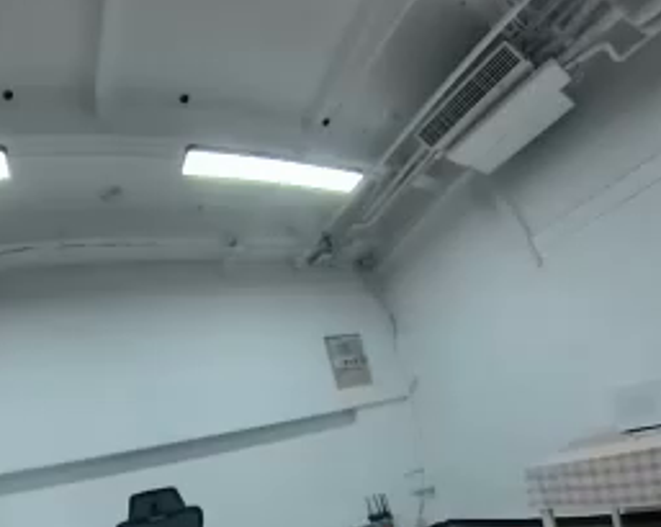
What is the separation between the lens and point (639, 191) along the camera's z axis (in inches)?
89.11

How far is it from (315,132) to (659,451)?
2.818 metres

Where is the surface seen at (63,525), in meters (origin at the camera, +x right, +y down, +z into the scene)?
(-1.836, 1.657, 1.854)

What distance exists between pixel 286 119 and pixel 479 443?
3.054 m

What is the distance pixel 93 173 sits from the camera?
249.7 cm

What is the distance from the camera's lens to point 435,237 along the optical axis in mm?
3714

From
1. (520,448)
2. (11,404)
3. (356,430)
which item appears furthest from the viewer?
(356,430)

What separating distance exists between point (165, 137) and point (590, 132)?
2801 millimetres

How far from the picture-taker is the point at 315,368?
342.9 cm

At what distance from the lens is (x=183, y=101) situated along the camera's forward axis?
2457mm

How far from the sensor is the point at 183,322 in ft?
10.044

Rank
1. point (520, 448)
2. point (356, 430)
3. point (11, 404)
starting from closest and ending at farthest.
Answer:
1. point (11, 404)
2. point (520, 448)
3. point (356, 430)

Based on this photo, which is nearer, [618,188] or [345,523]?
[618,188]

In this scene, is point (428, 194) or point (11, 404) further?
point (428, 194)

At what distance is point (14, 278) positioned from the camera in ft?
8.412

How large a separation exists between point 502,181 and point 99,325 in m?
3.395

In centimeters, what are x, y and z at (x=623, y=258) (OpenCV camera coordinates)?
(191.7, -14.0, 231.5)

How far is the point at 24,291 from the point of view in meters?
2.558

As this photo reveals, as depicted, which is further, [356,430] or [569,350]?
[356,430]

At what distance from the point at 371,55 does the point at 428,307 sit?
2289 mm

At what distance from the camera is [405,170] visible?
3.247m

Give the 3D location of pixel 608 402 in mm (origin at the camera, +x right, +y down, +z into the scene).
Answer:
(1585, 678, 1852)

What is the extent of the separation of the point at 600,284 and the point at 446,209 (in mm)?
1546
